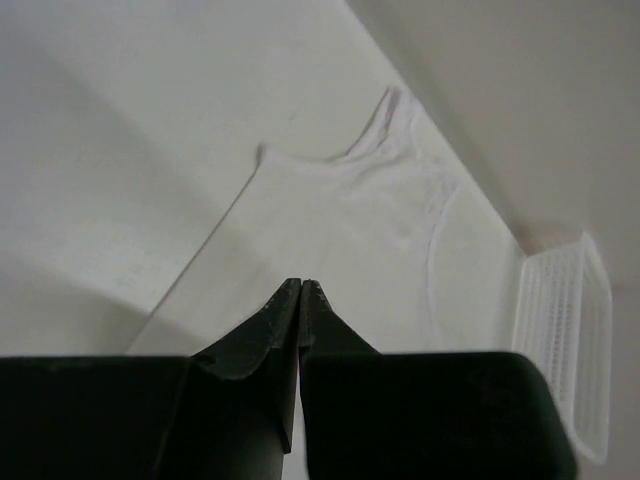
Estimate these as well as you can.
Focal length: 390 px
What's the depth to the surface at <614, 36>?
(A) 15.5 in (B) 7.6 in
A
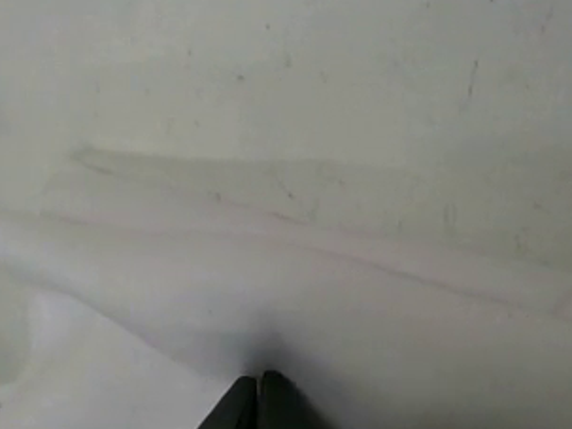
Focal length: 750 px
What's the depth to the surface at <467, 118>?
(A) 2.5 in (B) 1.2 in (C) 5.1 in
C
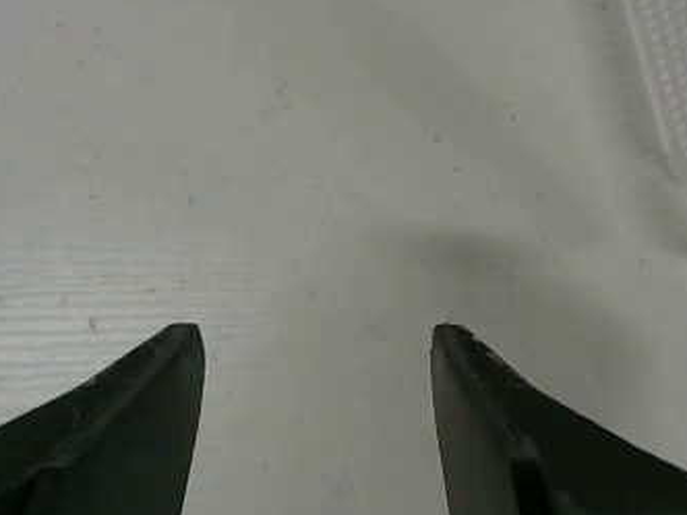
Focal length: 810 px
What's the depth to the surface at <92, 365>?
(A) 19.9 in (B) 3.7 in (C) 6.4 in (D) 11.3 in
D
